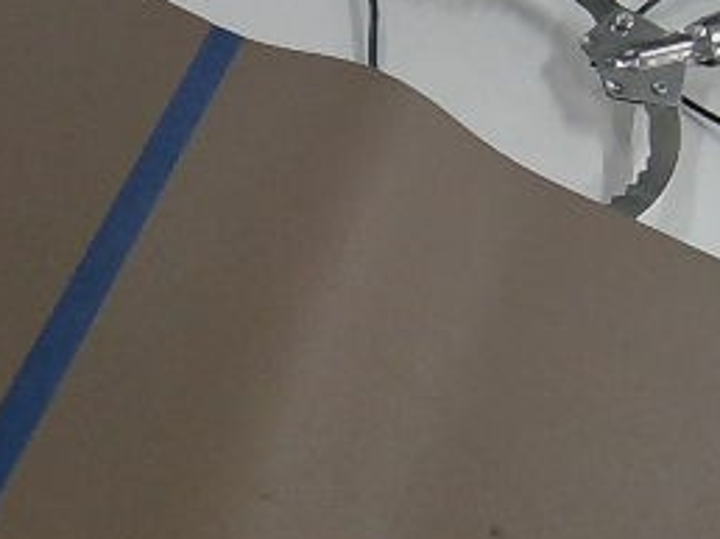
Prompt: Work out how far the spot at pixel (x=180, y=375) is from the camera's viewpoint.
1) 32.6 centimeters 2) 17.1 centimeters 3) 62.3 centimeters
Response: 1

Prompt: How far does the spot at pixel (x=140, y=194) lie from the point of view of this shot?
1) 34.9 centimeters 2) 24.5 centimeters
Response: 1

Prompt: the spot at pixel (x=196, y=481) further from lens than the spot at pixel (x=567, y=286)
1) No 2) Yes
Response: 1

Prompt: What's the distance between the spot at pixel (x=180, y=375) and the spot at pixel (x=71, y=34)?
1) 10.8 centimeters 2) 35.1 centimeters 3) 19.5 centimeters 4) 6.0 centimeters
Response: 1

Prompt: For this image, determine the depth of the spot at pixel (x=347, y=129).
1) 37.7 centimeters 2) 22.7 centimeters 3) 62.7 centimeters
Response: 1

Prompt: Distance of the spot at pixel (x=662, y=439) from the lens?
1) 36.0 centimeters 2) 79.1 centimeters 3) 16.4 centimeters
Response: 1

